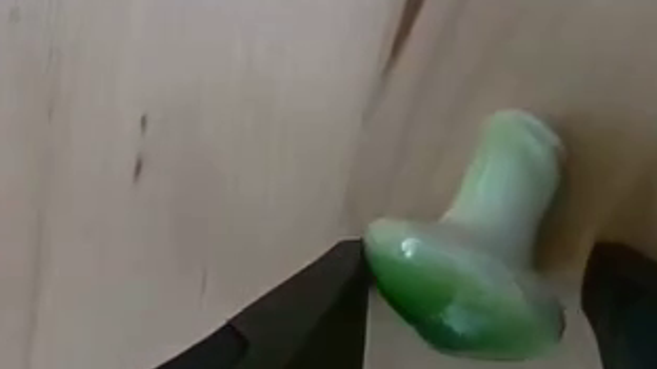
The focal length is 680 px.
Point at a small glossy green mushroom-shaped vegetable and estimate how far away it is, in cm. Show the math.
Location: (451, 264)
Edge pixels: (365, 236), (535, 234)
Apparent size = √((535 - 365)² + (236 - 234)²) = 170 px
Real size ≈ 2.3 cm
Depth = focal length × real size / apparent size = 680 × 2.3 / 170 = 9.2 cm
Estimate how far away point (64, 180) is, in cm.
10.7
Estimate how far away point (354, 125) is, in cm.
10.2
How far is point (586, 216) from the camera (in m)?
0.102
